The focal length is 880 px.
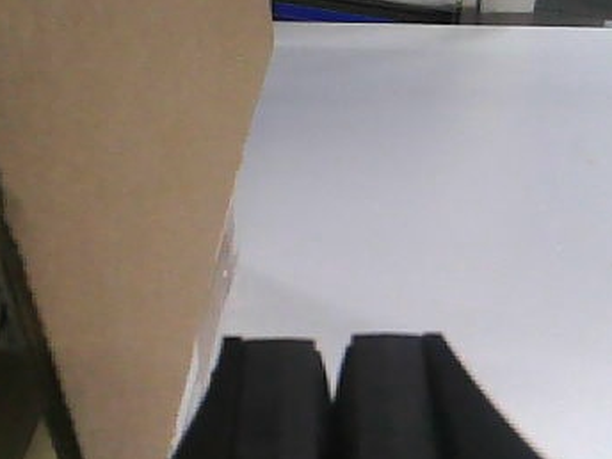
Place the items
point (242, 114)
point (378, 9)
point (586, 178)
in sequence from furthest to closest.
point (378, 9) → point (586, 178) → point (242, 114)

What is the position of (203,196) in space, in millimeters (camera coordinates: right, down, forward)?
(-27, -9, 231)

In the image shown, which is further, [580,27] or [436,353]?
[580,27]

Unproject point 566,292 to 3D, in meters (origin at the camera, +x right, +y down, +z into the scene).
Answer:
(0.129, 0.031, 0.437)

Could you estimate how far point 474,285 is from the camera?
44.1cm

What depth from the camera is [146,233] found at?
0.581ft

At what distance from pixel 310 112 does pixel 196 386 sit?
322 millimetres

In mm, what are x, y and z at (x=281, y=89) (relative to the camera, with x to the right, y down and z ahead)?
(-17, -102, 632)

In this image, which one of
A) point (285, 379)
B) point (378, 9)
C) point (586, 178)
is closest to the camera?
point (285, 379)

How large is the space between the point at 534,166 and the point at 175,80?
38.0 cm

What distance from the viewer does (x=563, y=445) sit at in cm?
35.7

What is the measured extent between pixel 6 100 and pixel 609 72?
24.31 inches

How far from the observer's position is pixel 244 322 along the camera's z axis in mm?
417

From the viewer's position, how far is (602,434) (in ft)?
1.183

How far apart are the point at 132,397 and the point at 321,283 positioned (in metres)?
0.279

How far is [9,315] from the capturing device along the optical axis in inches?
4.86

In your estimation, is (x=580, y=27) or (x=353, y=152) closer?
(x=353, y=152)

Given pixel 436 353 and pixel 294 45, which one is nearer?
pixel 436 353

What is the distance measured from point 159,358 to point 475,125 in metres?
0.437

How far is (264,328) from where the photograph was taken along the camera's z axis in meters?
0.415

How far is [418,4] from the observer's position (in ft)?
2.504

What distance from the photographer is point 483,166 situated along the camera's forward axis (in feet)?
1.775

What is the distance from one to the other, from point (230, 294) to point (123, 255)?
0.275 metres
